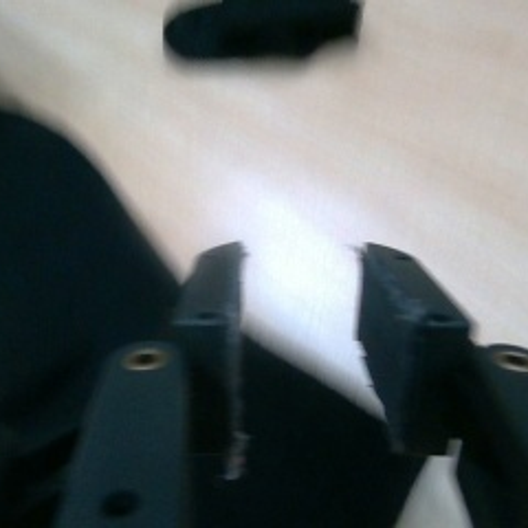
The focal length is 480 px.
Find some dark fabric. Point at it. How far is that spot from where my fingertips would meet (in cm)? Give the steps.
Where the fingertips would meet: pixel (291, 300), depth: about 11.2 cm
Dark fabric: pixel (234, 27), depth: about 25.0 cm
Forward = object depth - fingertip depth = 25.0 - 11.2 = 13.8 cm
Right of the fingertips: about -1.9 cm
Down from the fingertips: about -13.3 cm
Distance = sqrt(forward^2 + right^2 + down^2) = sqrt(13.8^2 + (-1.9)^2 + (-13.3)^2) = 19.3 cm
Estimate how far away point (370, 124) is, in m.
0.233
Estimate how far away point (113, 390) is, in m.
0.065
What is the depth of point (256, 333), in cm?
17.2
